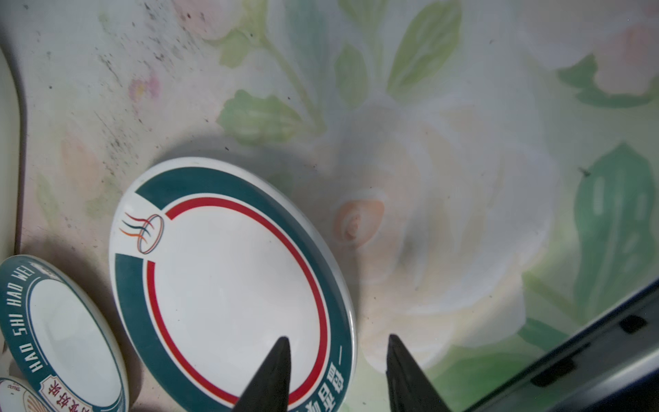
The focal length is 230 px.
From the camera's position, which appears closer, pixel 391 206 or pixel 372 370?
pixel 391 206

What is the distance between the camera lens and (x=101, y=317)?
0.194 metres

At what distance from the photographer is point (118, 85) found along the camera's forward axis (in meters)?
0.156

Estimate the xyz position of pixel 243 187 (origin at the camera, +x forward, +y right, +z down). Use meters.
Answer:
(0.130, -0.049, -0.013)

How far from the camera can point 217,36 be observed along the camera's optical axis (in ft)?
0.422

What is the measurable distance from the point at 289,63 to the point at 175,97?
0.263 ft

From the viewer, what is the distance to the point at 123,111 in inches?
6.25

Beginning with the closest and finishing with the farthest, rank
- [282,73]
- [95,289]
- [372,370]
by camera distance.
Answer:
[282,73], [372,370], [95,289]

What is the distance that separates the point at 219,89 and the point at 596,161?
0.183m

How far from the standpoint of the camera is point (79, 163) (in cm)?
18.3

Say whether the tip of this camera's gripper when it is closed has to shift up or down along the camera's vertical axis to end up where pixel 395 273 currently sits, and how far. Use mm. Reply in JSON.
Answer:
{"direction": "up", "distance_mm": 19}

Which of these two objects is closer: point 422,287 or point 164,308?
point 422,287

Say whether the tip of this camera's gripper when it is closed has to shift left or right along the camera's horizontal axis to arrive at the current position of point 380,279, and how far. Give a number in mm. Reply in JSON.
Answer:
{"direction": "right", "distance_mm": 27}

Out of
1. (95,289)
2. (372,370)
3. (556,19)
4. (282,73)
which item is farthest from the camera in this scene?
(95,289)

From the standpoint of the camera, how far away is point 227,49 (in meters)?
0.128

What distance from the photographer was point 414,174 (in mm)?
114

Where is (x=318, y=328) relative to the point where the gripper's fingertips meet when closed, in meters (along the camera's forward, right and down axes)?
(0.051, -0.009, 0.018)

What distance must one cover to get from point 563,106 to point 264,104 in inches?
5.36

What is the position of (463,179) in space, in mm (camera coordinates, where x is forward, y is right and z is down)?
(108, 62, -14)

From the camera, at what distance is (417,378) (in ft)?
0.231

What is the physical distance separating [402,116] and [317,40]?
0.055 m

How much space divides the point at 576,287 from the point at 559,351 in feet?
0.104

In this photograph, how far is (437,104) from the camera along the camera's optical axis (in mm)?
105

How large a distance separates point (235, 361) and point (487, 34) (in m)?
0.235

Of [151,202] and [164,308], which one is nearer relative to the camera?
[151,202]

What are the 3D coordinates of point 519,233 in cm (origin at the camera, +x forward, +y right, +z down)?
(10.6, 8.6, 0.9)

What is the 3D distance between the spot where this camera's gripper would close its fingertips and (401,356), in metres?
0.029
